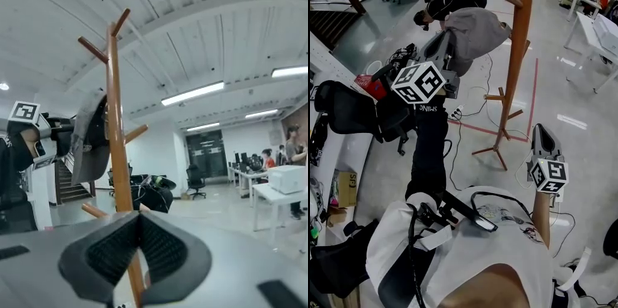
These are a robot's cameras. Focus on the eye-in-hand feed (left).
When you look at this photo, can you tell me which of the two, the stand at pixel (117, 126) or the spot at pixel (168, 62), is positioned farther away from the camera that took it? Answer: the spot at pixel (168, 62)
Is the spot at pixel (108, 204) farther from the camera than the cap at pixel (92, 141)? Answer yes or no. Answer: yes
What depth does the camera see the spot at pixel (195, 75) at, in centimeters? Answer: The camera is 214cm from the spot at pixel (195, 75).
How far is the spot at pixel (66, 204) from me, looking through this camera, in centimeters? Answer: Around 321cm.
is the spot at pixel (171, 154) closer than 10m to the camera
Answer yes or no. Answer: yes
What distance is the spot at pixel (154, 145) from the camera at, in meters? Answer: Roughly 4.39m from the viewpoint.
